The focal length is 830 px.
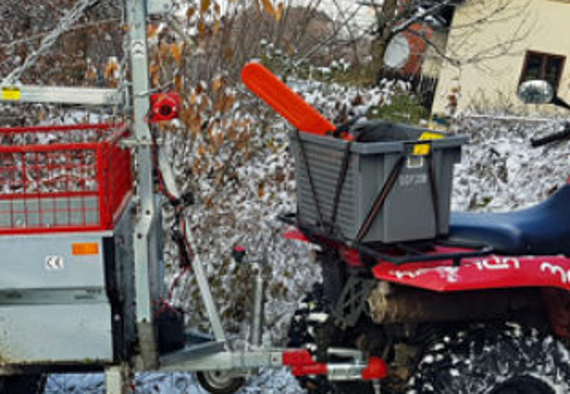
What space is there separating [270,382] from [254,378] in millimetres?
122

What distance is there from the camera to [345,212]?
3.97m

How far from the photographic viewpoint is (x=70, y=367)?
148 inches

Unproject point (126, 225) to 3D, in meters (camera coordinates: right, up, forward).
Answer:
(-0.77, -0.14, 3.97)

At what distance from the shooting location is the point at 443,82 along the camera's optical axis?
20255 millimetres

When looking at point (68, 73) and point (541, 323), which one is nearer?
point (541, 323)

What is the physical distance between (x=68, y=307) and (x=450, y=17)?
18370mm

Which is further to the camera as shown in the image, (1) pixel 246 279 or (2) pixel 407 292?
(1) pixel 246 279

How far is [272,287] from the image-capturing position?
7.22 metres

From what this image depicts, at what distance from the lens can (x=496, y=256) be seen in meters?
4.01

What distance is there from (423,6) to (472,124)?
7.46 ft

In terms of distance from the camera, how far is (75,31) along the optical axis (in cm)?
802

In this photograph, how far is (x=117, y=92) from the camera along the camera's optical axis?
3649mm

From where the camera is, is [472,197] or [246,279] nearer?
[246,279]

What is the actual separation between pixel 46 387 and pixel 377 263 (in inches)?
103

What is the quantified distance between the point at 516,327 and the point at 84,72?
16.2 feet

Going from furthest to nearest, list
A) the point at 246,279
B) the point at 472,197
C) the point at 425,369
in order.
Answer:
1. the point at 472,197
2. the point at 246,279
3. the point at 425,369

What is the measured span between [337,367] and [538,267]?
1054 millimetres

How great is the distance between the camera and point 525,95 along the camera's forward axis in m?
4.41

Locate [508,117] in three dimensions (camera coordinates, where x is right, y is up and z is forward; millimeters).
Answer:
(3885, 1378, 15235)

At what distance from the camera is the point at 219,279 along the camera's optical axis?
6906 millimetres

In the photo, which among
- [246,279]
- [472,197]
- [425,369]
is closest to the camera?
[425,369]

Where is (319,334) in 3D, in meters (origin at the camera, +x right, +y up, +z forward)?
(0.18, -0.75, 4.54)
